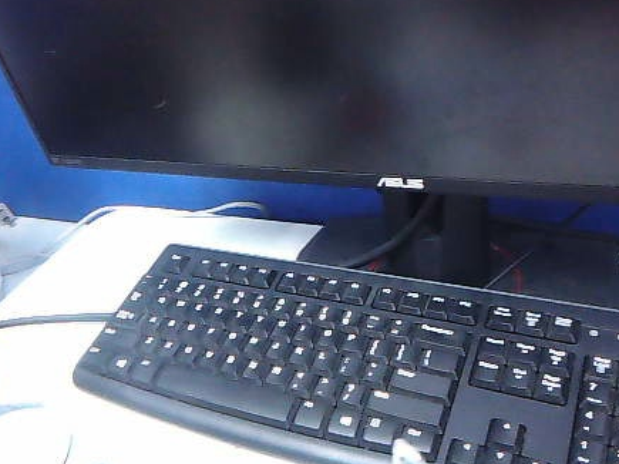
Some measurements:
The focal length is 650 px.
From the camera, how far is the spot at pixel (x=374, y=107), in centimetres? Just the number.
38.0

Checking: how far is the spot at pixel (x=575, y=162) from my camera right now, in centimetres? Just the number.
35.1

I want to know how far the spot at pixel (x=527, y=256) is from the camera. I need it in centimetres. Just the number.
51.6

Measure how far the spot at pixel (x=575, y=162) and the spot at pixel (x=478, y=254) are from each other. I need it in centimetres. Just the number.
13.9

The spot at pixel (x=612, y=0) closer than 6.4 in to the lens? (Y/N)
N

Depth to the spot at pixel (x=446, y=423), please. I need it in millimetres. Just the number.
401

